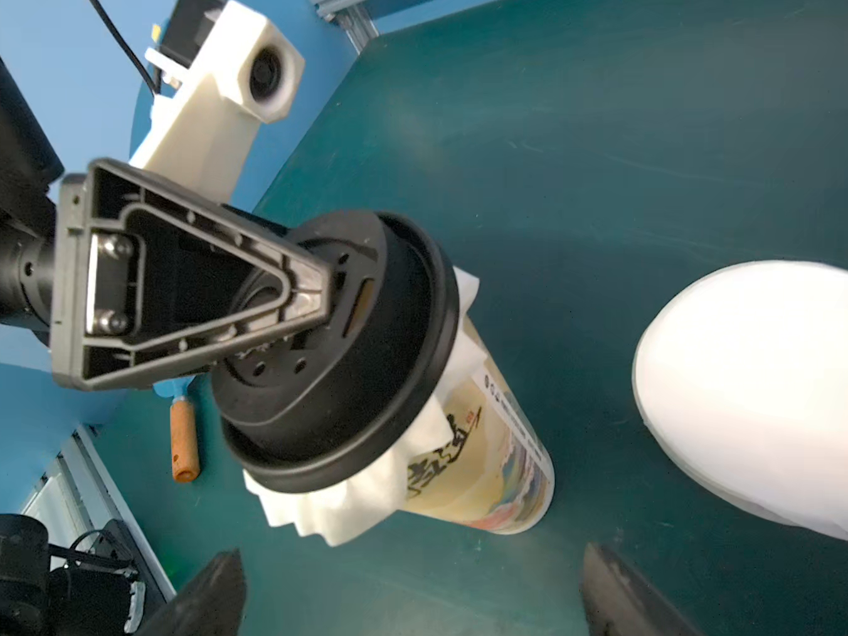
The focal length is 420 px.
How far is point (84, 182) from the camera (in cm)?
12.8
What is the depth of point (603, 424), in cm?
25.2
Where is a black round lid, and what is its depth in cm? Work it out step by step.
Pixel: (321, 399)
Opposite edges: (265, 485), (410, 223)
Span in the image = sqrt((410 - 265)^2 + (485 - 223)^2) = 299 px
Actual span ≈ 8.7 cm
Depth = focal length * actual span / span in the image = 420 * 8.7 / 299 = 12.2 cm
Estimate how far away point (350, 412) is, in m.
0.117
